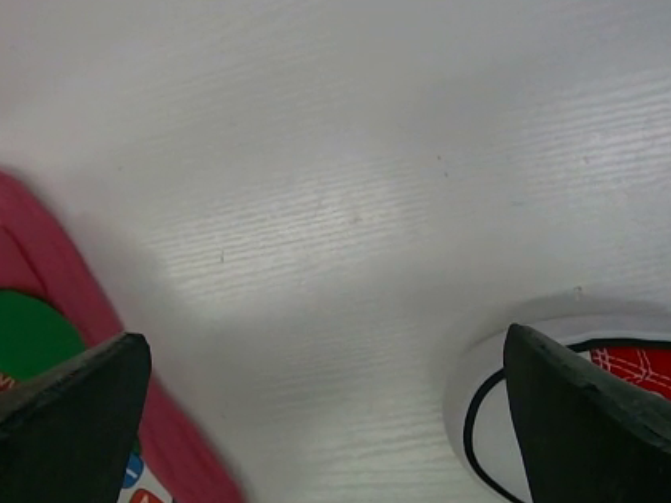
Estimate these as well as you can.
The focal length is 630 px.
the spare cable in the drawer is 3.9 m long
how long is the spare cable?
3.9 m
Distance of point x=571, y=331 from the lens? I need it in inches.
around 9.6 inches
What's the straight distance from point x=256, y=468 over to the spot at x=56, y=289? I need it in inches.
around 5.2 inches
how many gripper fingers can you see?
two
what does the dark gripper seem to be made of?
rubber or plastic
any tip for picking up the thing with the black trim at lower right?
grip gently by its edge
